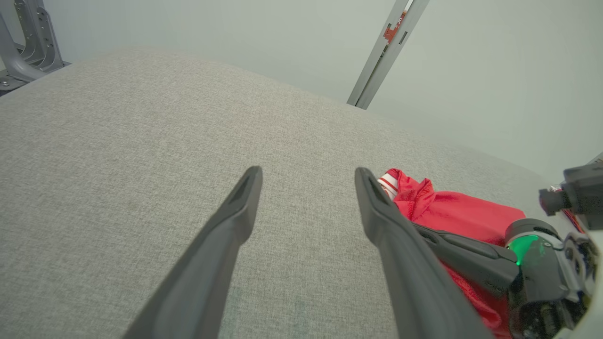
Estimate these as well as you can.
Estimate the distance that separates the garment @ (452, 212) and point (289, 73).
That's roughly 61.5cm.
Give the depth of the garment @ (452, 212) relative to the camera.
Its depth is about 23.9cm.
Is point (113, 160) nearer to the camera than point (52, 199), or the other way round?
Point (52, 199) is in front.
